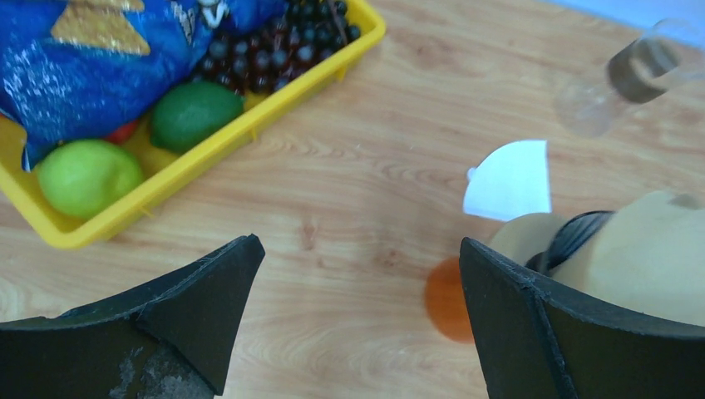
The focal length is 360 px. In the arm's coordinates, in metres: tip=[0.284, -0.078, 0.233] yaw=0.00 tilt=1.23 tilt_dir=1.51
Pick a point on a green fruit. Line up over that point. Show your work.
Green fruit: pixel (199, 107)
Where the gripper would land: (312, 292)
Offset right in the picture ≈ -0.114 m
Offset up in the picture ≈ 0.151 m
Picture right, in the arm's axes = (cos(yaw), sin(yaw)) = (cos(0.00), sin(0.00)) = (1.000, 0.000)
Picture up, in the arm's axes = (-sin(yaw), cos(yaw)) = (0.000, 1.000)
Move = offset right × picture right + offset up × picture up = -0.114 × (1.000, 0.000) + 0.151 × (0.000, 1.000) = (-0.114, 0.151) m
Goal = tip + move = (0.284, -0.078) + (-0.114, 0.151) = (0.170, 0.073) m
Length of the move = √((-0.114)² + 0.151²) = 0.189 m
Lined up before the move (within 0.02 m)? 0.189 ≥ 0.02, so no
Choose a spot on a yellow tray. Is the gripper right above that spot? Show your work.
Yellow tray: pixel (66, 233)
Where the gripper would land: (312, 292)
Offset right in the picture ≈ -0.196 m
Offset up in the picture ≈ 0.032 m
Picture right, in the arm's axes = (cos(yaw), sin(yaw)) = (cos(0.00), sin(0.00)) = (1.000, 0.000)
Picture up, in the arm's axes = (-sin(yaw), cos(yaw)) = (0.000, 1.000)
Move = offset right × picture right + offset up × picture up = -0.196 × (1.000, 0.000) + 0.032 × (0.000, 1.000) = (-0.196, 0.032) m
Goal = tip + move = (0.284, -0.078) + (-0.196, 0.032) = (0.088, -0.046) m
Length of the move = √((-0.196)² + 0.032²) = 0.199 m
Lined up (within 0.02 m)? 0.199 ≥ 0.02, so no
